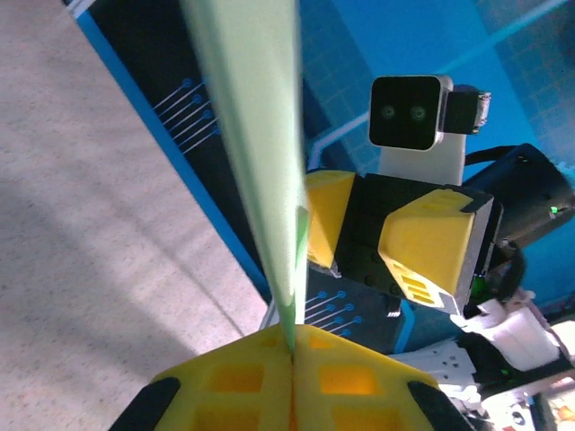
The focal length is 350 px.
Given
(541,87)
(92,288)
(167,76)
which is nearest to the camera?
(92,288)

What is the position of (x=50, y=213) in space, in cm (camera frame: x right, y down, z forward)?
(-27.5, -0.2, 40.3)

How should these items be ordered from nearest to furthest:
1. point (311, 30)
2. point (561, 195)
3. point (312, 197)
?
point (312, 197)
point (561, 195)
point (311, 30)

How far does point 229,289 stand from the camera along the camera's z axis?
25.51 inches

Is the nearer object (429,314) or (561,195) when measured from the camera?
(561,195)

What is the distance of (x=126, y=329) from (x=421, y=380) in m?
0.43

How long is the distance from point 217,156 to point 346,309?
17.44 inches

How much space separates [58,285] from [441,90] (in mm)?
401

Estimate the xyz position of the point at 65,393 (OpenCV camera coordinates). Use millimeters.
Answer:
(-209, 168, 325)

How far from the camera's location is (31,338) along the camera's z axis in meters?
0.32

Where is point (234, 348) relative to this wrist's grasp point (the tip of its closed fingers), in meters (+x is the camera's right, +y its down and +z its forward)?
(-0.013, -0.005, -0.017)

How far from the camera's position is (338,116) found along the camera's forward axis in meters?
0.67

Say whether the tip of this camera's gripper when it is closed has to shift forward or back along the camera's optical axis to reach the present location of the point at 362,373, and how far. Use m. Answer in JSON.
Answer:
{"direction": "back", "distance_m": 0.023}

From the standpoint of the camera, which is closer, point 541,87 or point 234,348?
point 234,348

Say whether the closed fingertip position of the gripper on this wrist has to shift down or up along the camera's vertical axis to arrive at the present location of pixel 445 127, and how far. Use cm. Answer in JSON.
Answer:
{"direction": "up", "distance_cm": 8.3}

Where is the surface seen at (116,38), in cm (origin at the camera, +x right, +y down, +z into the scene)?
(-35.6, -36.9, 72.1)

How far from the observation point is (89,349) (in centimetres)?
36.5

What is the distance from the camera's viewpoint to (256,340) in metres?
0.08

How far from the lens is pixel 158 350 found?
0.44m

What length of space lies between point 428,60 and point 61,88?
23.00 inches

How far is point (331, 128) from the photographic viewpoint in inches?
26.77

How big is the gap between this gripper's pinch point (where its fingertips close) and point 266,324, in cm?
62.9

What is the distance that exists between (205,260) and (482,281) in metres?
0.46

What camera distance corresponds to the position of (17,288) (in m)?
0.33

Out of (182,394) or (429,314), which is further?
(429,314)

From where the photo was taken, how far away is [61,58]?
0.55m

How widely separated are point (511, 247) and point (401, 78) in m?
0.16
